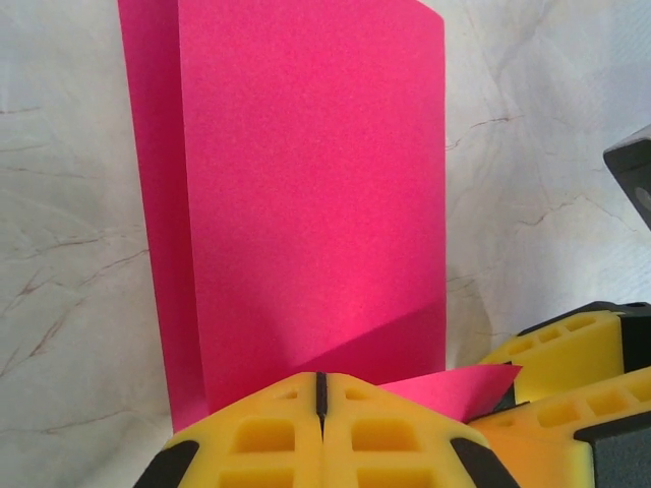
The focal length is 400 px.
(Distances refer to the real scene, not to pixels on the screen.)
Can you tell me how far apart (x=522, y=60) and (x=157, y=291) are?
0.172m

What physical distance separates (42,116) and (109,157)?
13 millimetres

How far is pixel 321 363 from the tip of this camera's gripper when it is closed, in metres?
0.020

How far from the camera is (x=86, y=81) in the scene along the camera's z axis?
0.259 feet

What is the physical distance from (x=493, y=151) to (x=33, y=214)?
0.156 meters

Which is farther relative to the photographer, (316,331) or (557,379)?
(557,379)

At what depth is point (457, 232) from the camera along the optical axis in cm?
15.2

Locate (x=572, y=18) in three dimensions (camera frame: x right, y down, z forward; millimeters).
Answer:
(123, -110, 192)

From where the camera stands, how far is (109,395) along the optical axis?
86 mm

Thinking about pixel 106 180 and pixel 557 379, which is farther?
pixel 557 379

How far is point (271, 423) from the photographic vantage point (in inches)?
2.78

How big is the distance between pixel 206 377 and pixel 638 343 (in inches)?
5.80

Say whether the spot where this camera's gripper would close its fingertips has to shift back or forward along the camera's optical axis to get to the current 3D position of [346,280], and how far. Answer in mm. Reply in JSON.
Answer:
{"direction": "forward", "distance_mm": 25}

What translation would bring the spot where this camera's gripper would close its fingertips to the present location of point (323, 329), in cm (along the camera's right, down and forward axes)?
(0.0, -1.1, 2.0)

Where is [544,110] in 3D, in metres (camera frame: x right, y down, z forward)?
(0.105, -0.063, 0.184)

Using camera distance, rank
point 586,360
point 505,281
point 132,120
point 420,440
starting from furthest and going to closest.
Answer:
1. point 505,281
2. point 586,360
3. point 132,120
4. point 420,440

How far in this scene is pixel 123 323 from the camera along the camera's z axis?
8.6 centimetres

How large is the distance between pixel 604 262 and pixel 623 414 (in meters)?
0.174

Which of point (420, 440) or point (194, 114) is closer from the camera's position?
point (420, 440)

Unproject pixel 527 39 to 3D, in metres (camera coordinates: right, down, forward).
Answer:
(0.090, -0.089, 0.171)

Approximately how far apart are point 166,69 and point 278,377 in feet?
0.257

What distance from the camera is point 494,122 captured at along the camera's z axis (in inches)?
6.34

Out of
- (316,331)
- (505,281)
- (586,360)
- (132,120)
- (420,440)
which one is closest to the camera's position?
(420,440)

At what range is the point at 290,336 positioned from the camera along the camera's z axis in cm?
10.6

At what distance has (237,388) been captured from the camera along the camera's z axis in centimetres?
9.7

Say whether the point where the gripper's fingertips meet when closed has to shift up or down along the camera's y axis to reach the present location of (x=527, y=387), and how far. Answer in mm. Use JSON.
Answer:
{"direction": "down", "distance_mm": 19}

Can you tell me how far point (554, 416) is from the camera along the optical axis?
0.113 meters
